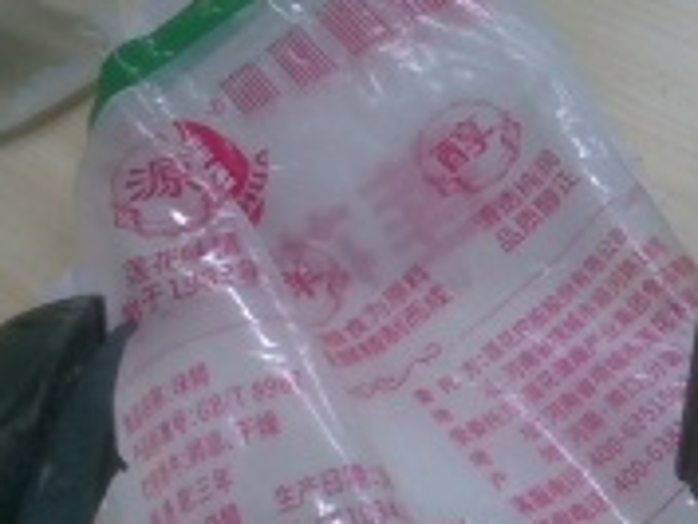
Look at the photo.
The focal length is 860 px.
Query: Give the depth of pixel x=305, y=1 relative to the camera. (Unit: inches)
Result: About 7.2 in
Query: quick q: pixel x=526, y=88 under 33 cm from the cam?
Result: Yes
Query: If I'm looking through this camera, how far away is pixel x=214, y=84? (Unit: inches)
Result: About 7.1 in
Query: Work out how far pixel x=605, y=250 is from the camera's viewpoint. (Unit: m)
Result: About 0.152 m
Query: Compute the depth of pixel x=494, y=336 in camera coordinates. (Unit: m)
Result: About 0.151 m
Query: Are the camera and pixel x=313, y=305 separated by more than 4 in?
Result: Yes
